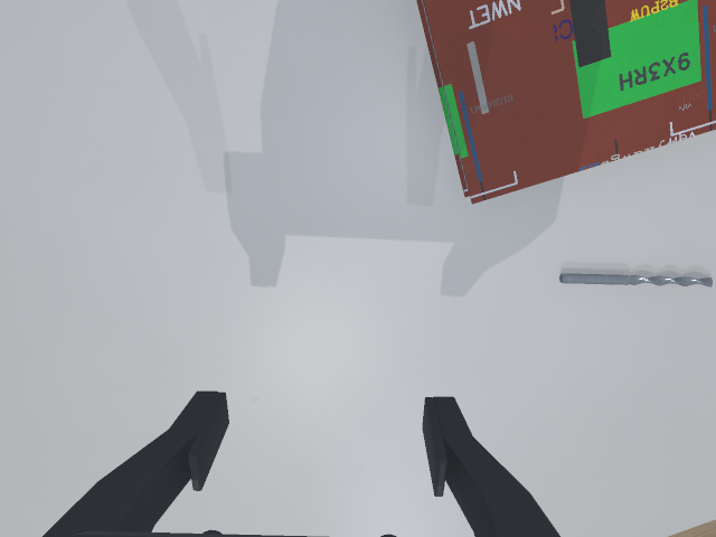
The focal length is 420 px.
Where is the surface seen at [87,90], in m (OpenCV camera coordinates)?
(-0.099, -0.065, 0.154)

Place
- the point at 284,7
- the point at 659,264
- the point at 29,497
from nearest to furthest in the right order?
the point at 284,7, the point at 659,264, the point at 29,497

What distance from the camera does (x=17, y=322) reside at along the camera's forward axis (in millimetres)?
190

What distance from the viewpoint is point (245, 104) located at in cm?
15.4

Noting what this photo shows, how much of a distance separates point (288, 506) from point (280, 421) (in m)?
0.06

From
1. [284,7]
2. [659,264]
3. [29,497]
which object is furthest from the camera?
[29,497]

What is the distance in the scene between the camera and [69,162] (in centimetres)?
16.4

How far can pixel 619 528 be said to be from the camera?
0.22 meters

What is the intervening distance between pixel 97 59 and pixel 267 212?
0.259 feet

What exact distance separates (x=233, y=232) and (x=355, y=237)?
0.05m

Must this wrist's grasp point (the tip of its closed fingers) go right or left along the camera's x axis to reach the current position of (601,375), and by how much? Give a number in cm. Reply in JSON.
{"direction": "right", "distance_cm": 11.9}

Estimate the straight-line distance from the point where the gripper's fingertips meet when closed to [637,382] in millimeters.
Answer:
143

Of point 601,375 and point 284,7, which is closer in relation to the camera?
point 284,7

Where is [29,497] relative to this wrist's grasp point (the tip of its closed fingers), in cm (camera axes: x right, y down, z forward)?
(-16.6, 7.6, 8.5)

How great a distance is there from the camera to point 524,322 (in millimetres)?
181

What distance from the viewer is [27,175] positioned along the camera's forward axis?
166 mm

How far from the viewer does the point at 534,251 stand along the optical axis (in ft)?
0.56

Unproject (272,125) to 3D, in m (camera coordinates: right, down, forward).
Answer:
(-0.032, -0.053, 0.156)

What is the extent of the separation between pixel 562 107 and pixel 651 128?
31mm

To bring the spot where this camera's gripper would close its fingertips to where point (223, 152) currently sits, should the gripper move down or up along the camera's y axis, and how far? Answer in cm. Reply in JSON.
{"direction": "up", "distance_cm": 9.1}

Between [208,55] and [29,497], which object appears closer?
[208,55]

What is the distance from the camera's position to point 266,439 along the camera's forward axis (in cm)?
20.7

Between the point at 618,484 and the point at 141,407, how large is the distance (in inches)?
9.33

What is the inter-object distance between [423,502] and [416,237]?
0.14 m

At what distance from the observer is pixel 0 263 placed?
0.590ft

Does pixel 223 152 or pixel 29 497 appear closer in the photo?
pixel 223 152

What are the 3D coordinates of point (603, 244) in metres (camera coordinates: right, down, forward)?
(0.097, -0.010, 0.167)
